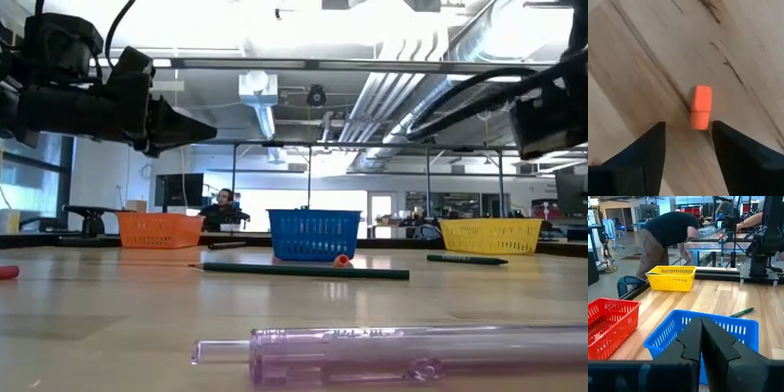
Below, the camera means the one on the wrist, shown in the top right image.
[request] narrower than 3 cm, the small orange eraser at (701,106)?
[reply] yes
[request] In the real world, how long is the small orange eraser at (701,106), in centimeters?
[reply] 2.6 cm
